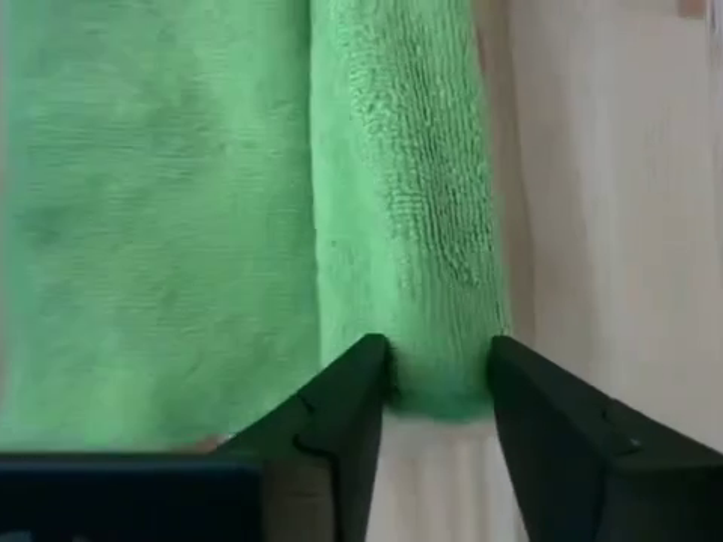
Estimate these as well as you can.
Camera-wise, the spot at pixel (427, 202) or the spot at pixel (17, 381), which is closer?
spot at pixel (427, 202)
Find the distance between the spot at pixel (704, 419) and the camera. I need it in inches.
6.6
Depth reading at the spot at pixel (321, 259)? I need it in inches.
4.8
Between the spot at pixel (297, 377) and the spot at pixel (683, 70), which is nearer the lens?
spot at pixel (297, 377)
